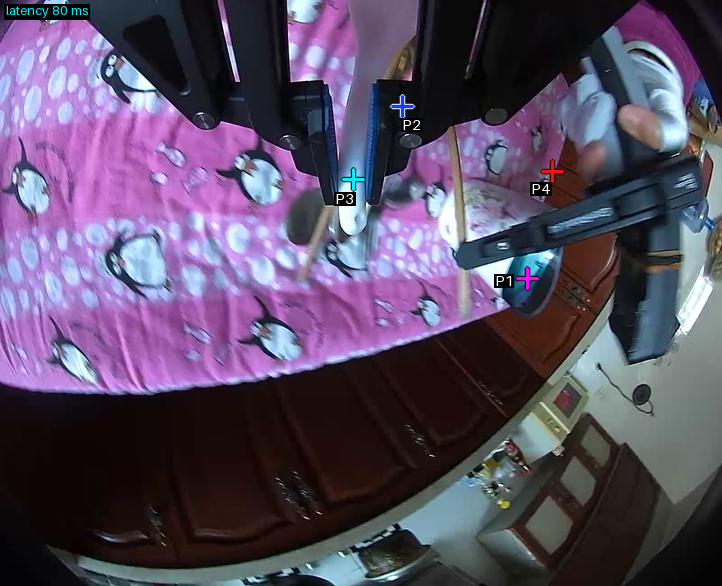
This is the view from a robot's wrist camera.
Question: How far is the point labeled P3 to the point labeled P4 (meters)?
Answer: 0.493 meters

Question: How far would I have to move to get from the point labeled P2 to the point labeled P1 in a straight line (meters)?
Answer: 0.318 meters

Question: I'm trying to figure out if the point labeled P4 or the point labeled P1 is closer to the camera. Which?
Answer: the point labeled P1

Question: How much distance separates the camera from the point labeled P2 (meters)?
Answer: 0.067 meters

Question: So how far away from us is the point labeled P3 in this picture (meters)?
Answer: 0.109 meters

